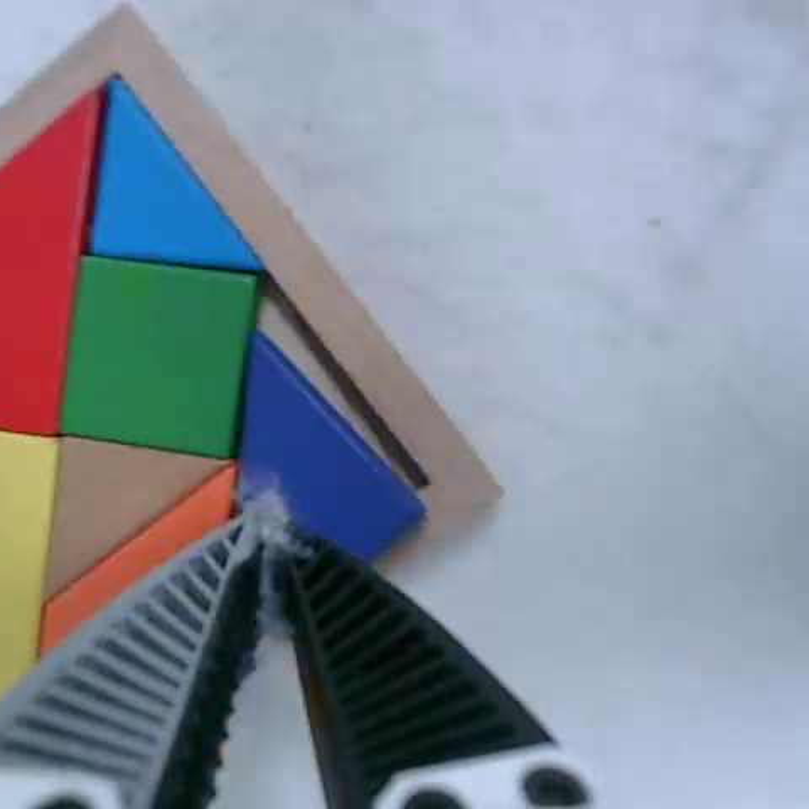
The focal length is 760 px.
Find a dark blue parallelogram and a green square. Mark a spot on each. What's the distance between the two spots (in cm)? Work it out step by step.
Dark blue parallelogram: at (317, 457), depth ≈ 14.3 cm
Green square: at (160, 354), depth ≈ 14.4 cm
Gap across the image ≈ 3.5 cm
Depth gap = 14.4 − 14.3 = 0.1 cm
Straight-line distance = √(gap across the image² + depth gap²) = √(3.5² + 0.1²) = 3.5 cm
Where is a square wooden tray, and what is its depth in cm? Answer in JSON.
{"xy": [243, 203], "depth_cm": 14.2}
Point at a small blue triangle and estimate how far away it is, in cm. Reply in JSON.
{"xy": [150, 192], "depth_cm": 14.4}
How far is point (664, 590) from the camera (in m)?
0.142
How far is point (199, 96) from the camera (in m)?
0.144
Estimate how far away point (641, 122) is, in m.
0.139
